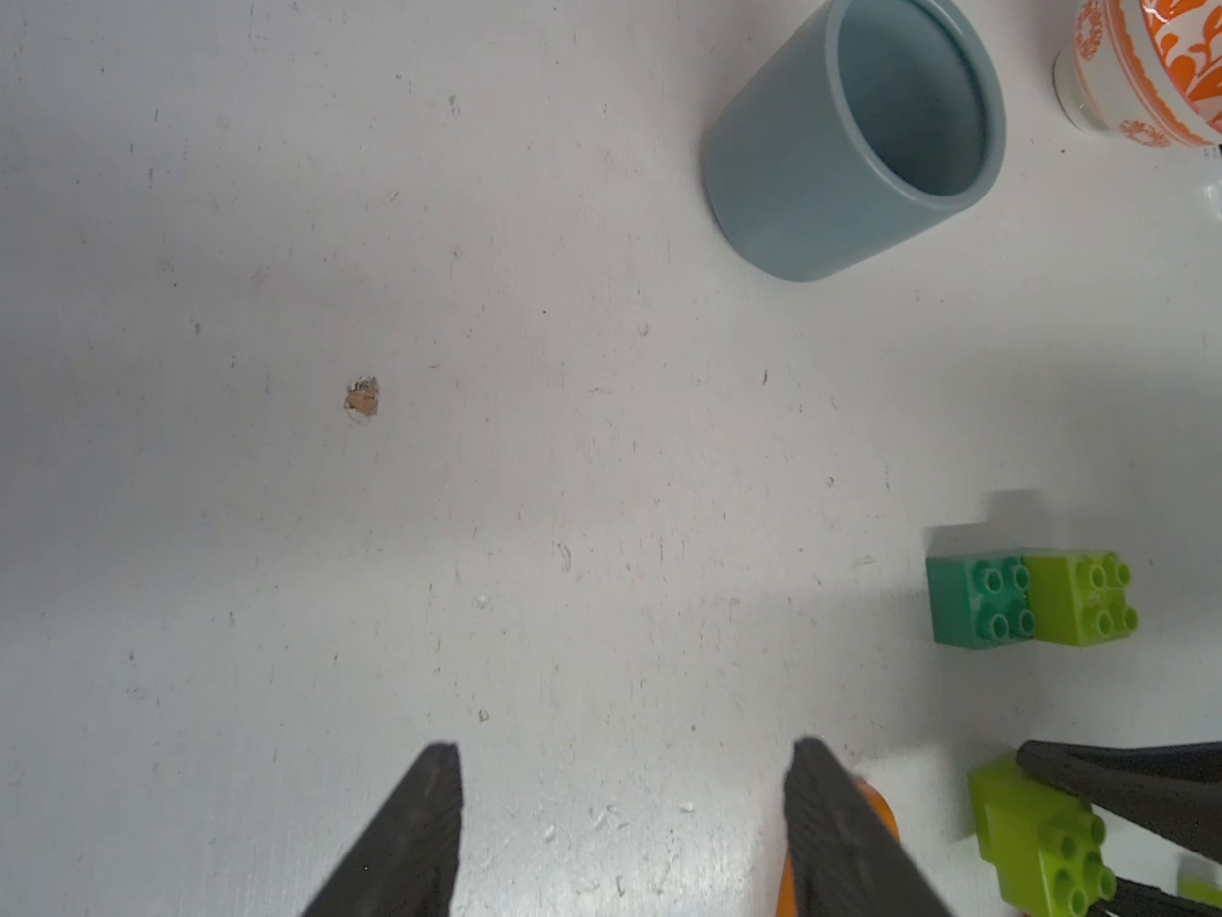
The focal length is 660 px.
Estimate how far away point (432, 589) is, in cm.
19.8
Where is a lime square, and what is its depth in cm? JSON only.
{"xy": [1045, 851], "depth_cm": 23.0}
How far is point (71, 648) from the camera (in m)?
0.16
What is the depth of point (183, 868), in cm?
16.4
